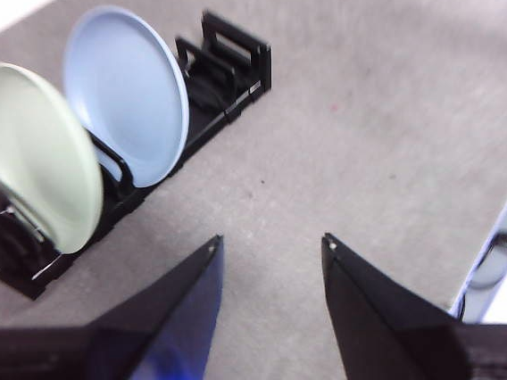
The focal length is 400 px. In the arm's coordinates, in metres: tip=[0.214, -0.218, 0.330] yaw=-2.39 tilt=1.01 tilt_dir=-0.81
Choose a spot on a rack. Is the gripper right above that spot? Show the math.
Rack: pixel (227, 71)
Going straight down, the gripper lands: below the picture
Gap right in the picture ~ -0.062 m
Gap up in the picture ~ 0.359 m
Picture right, in the arm's axes = (cos(yaw), sin(yaw)) = (cos(-2.39), sin(-2.39)) = (-0.731, -0.683)
Picture up, in the arm's axes = (-sin(yaw), cos(yaw)) = (0.683, -0.731)
Move = gap right * picture right + gap up * picture up = -0.062 * (-0.731, -0.683) + 0.359 * (0.683, -0.731) = (0.291, -0.220) m
New position = tip + move = (0.214, -0.218) + (0.291, -0.220) = (0.505, -0.438) m
Distance to move = sqrt(0.291**2 + (-0.220)**2) = 0.365 m
Lined up (within 0.02 m)? 0.365 >= 0.02, so no
